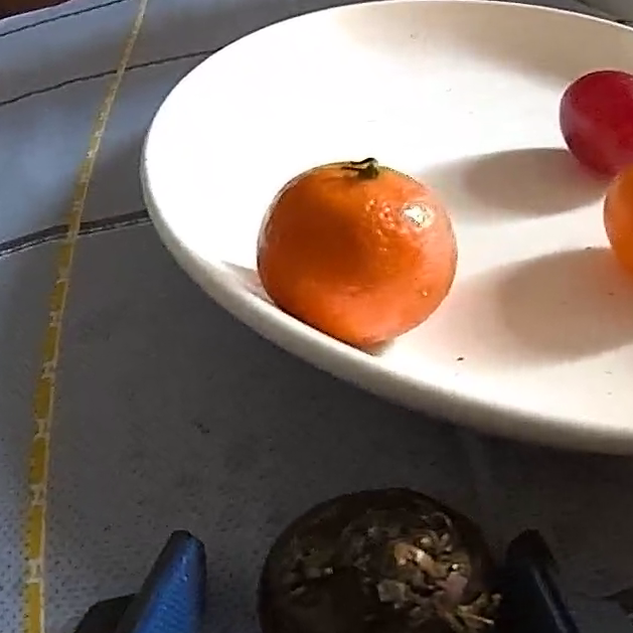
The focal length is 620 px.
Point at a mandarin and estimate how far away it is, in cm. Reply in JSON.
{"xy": [358, 253], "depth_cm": 12.2}
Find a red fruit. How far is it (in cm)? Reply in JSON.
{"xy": [610, 122], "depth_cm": 18.2}
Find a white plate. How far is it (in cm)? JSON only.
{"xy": [565, 424], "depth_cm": 10.1}
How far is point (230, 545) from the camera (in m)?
0.131
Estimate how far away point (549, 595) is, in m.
0.092
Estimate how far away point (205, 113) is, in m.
0.191
